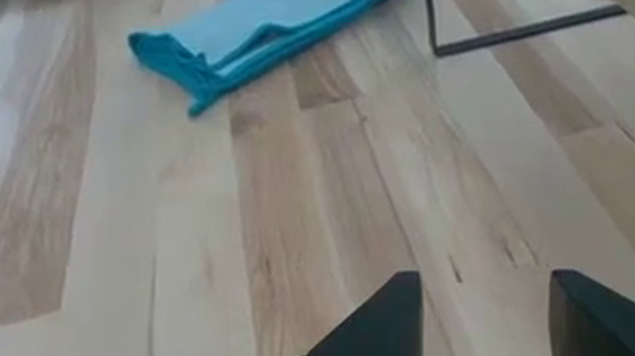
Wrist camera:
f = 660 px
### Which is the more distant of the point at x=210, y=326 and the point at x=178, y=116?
the point at x=178, y=116

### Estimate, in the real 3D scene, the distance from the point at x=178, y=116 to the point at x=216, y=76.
about 36 millimeters

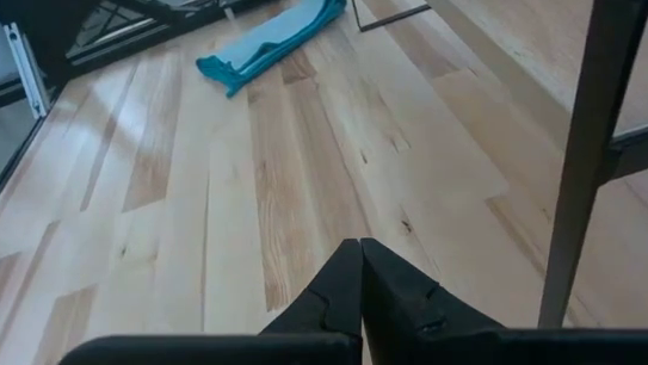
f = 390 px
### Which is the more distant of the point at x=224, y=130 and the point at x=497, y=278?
the point at x=224, y=130

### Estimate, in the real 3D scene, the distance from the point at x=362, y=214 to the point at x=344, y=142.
about 83 millimeters

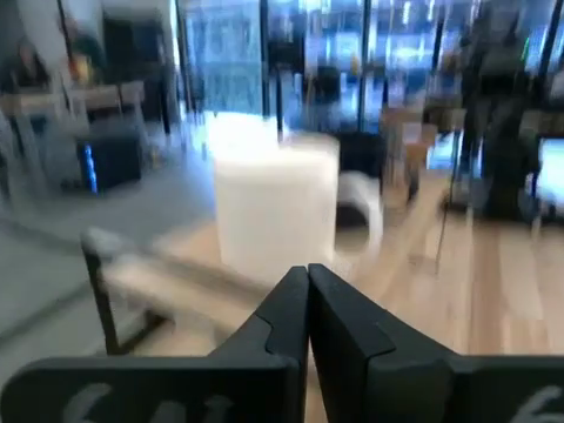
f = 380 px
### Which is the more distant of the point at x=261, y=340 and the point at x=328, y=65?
the point at x=328, y=65

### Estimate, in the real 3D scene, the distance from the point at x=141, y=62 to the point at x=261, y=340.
about 3999 millimeters

